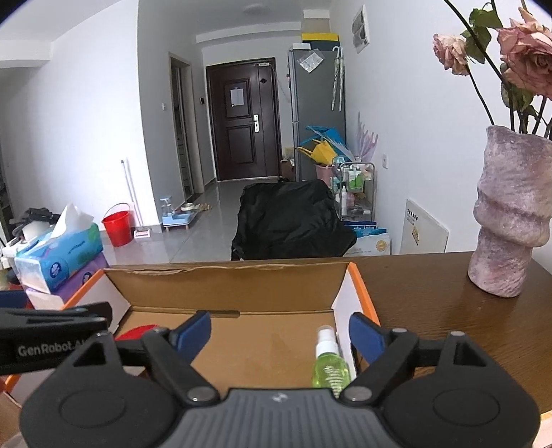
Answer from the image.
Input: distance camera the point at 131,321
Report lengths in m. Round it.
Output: approx. 0.30 metres
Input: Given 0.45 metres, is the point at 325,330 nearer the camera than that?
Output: yes
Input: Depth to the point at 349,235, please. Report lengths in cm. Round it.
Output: approx. 113 centimetres
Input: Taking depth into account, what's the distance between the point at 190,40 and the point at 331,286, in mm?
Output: approx. 4461 millimetres
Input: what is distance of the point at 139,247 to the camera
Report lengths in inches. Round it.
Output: approx. 94 inches
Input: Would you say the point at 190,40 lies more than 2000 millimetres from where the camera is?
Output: yes
